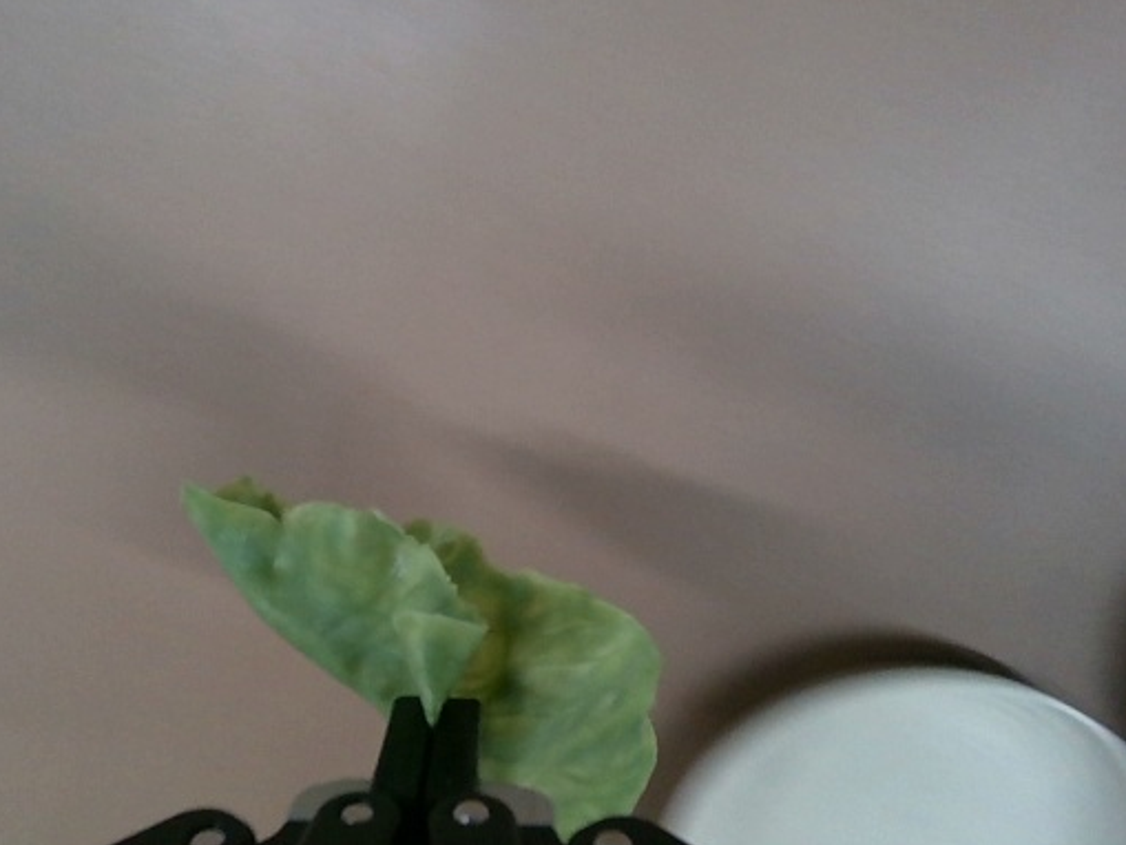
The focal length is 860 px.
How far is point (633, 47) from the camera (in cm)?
27.5
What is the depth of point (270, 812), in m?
0.390
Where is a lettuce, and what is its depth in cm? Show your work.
Pixel: (401, 611)
Endpoints: (372, 701), (479, 547)
Size in the image = sqrt((479 - 372)^2 + (701 - 547)^2) = 188 px
Real size: about 3.7 cm
Depth = focal length * real size / size in the image = 860 * 3.7 / 188 = 16.9 cm
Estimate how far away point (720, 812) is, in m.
0.355
